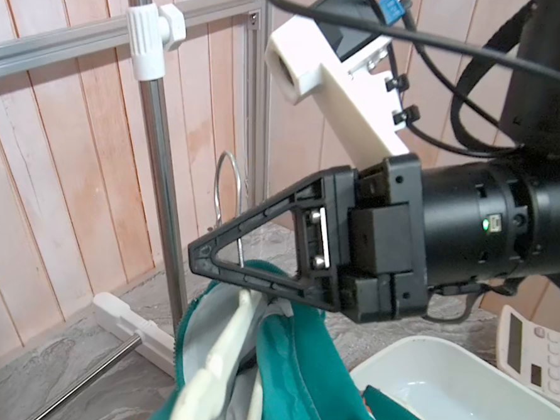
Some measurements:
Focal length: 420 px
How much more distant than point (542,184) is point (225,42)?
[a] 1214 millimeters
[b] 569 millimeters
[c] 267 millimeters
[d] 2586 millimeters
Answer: [b]
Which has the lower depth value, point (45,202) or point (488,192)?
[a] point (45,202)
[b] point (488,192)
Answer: [b]
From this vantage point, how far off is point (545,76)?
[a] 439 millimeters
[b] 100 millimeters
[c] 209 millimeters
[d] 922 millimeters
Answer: [c]
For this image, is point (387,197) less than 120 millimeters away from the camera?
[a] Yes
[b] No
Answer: [b]
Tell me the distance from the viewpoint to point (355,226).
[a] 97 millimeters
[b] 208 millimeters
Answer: [b]
